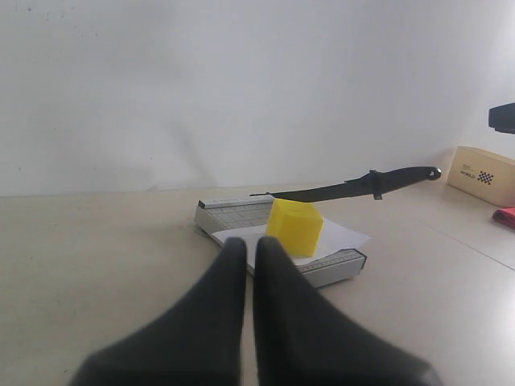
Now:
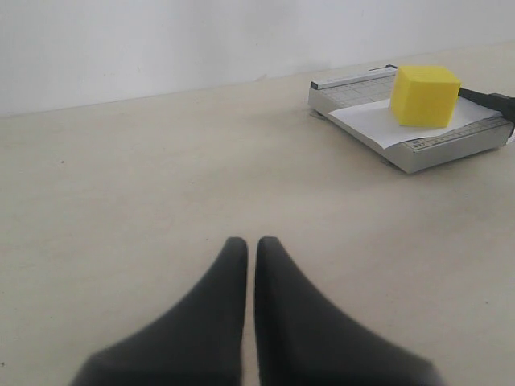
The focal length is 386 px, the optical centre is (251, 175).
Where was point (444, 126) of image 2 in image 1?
[310, 256]
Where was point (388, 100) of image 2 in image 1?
[265, 226]
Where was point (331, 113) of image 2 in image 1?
[215, 234]
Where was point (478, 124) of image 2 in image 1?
[336, 255]
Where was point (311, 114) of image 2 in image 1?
[195, 231]
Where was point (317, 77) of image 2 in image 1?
[204, 196]
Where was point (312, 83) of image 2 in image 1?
[200, 202]
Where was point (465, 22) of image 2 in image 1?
[329, 163]
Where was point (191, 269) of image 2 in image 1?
out of view
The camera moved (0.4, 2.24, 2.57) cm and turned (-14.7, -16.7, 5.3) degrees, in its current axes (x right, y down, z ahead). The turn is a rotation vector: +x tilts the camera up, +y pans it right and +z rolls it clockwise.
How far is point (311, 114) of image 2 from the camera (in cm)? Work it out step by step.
Match in image 1: (195, 231)
Lens distortion: small
Corrected for the turn = (195, 231) rotated by (14.7, 16.7, -5.3) degrees = (310, 130)
Disparity in y = 130 - 114 = 16 px
Pixels from centre = 130 - 175 = -45 px
Depth = (focal length * move down - pixels from centre * move ahead) / disparity = (386 * 2.24 - (-45) * 2.57) / 16 = (864.64 - (-115.65)) / 16 = 980.29 / 16 = 61.3 cm
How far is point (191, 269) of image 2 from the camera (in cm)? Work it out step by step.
Match in image 1: out of view, so can't triangulate
Depth by eye ~ 34.8 cm
